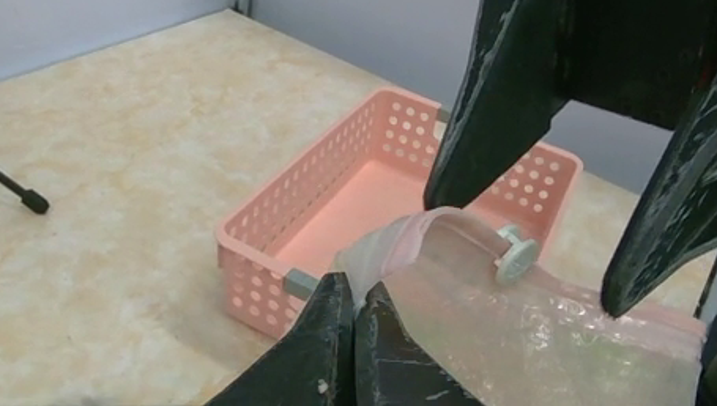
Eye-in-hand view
Q1. From this vantage point, how far off is the point at (x=484, y=10)?
A1. ~18.4 cm.

Q2. the point at (x=616, y=173) further from lens than the point at (x=579, y=11)
Write 1 for yes and 0 for no.
A2. 1

Q3. Give the depth of the point at (x=550, y=315) relative to the camera.
A3. ~19.3 cm.

Q4. If I drew a straight line from the point at (x=484, y=10) to the point at (x=579, y=11), how long would it be?
A4. ~3.4 cm.

